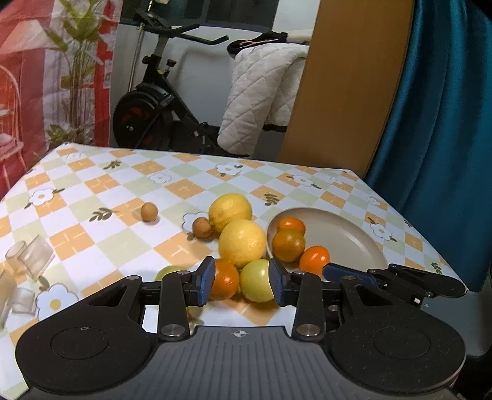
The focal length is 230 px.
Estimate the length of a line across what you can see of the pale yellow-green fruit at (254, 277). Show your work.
Real size ≈ 4.6 cm
Opposite edges: (252, 260), (258, 303)
Apparent size = √((258 - 252)² + (303 - 260)²) = 43 px
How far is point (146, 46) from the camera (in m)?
1.208
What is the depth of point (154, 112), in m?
1.117
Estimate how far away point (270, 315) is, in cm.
23.1
